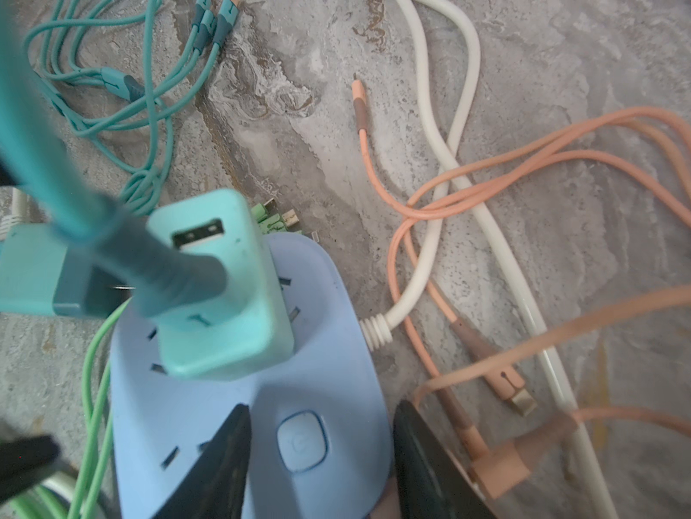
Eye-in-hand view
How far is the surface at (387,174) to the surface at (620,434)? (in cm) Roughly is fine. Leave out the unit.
13
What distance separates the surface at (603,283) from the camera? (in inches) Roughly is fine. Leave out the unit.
5
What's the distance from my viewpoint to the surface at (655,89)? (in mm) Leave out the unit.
156
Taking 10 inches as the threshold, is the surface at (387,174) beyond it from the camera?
no
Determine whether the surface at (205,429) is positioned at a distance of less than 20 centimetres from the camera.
yes
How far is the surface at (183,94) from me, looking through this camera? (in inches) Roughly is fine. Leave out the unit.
7
